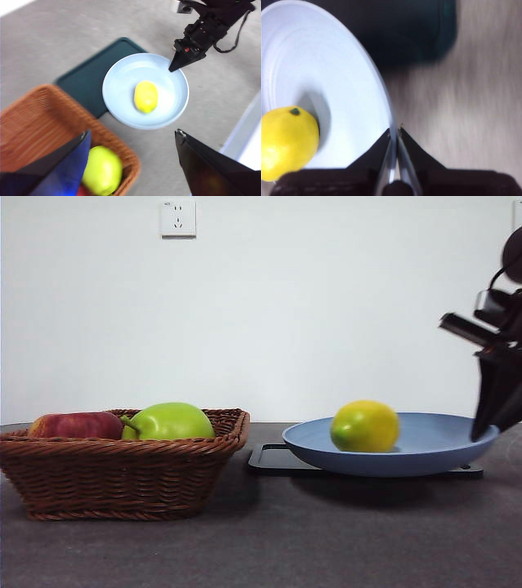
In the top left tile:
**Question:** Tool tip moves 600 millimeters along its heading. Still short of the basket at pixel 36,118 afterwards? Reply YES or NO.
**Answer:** NO

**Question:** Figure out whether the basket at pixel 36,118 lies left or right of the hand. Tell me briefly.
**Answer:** Measured against the claw, the basket at pixel 36,118 lies left.

